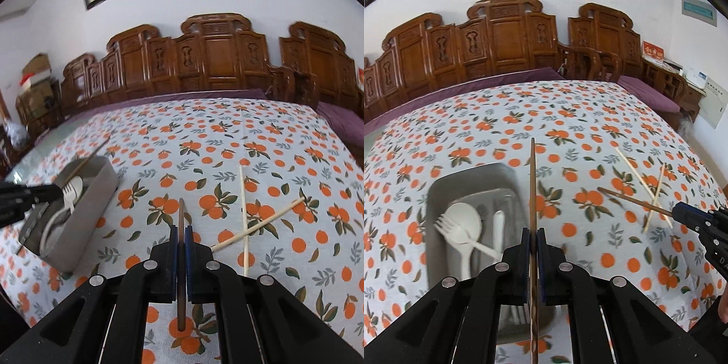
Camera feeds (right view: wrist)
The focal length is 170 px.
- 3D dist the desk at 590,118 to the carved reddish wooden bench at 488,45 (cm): 103.1
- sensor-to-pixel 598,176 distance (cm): 28.8
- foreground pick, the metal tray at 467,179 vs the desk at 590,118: metal tray
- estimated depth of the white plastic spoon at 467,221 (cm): 20.2
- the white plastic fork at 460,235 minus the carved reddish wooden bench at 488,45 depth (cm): -66.7
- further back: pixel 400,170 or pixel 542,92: pixel 542,92
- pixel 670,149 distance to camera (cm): 36.3
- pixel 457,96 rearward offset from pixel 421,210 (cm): 28.8
